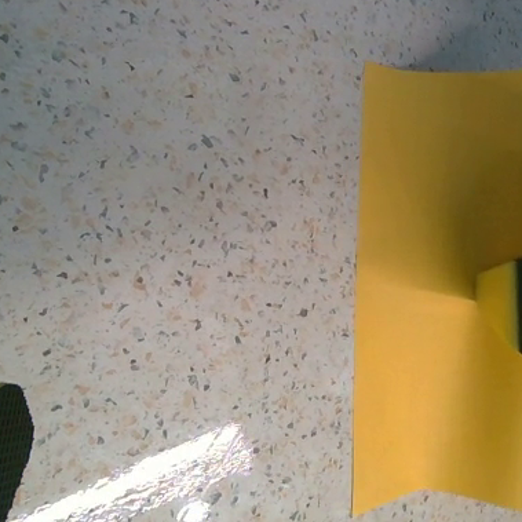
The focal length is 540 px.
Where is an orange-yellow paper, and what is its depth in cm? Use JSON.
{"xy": [462, 160], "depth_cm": 25.4}
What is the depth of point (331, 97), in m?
0.219
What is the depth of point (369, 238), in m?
0.229
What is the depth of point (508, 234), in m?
0.250
